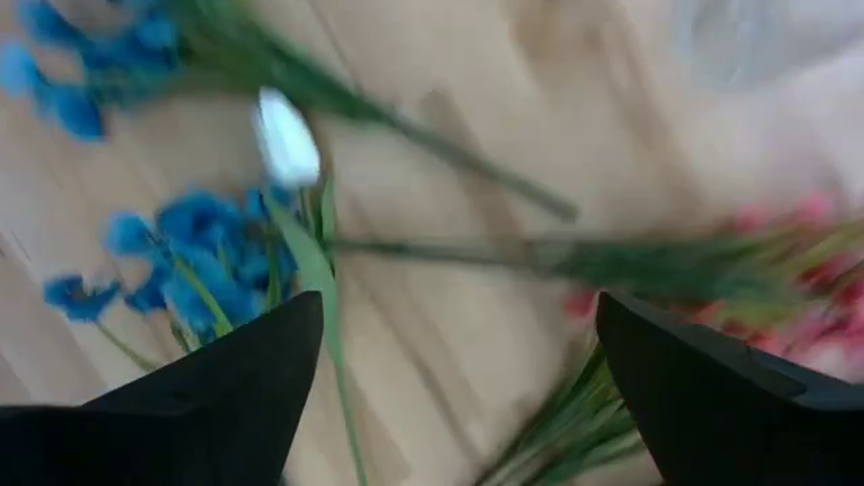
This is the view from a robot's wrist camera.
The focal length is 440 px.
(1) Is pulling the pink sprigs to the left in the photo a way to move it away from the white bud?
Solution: no
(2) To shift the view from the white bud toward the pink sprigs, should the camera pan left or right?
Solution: right
